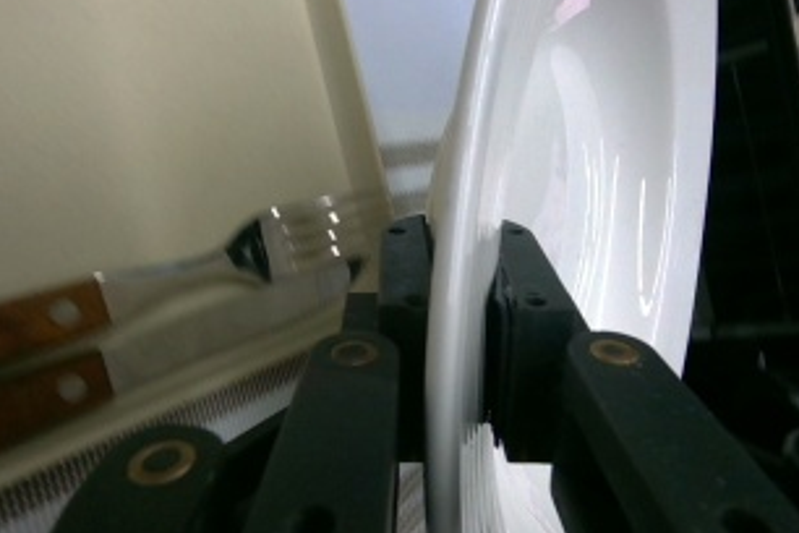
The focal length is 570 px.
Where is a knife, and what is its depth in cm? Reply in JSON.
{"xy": [22, 398], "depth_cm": 13.1}
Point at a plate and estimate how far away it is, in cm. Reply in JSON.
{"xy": [575, 145], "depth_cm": 18.5}
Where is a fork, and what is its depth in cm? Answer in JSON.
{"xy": [306, 236], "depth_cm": 20.9}
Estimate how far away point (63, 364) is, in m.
0.141
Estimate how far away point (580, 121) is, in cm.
18.5
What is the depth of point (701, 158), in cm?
20.2
